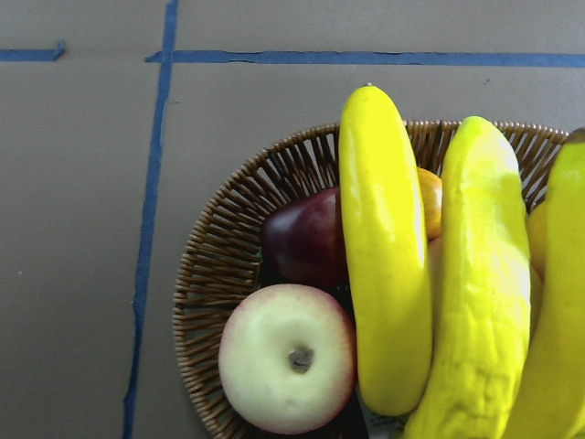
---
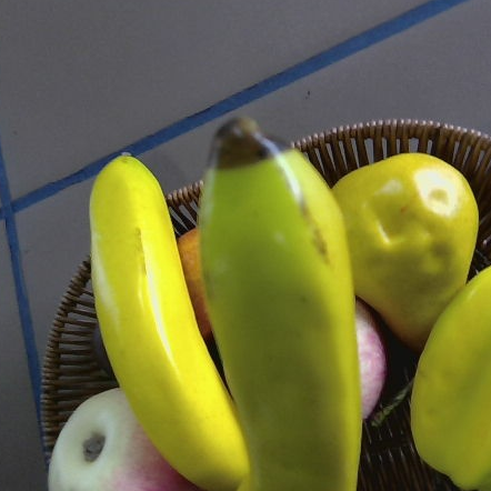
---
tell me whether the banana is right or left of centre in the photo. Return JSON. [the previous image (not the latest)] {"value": "right"}
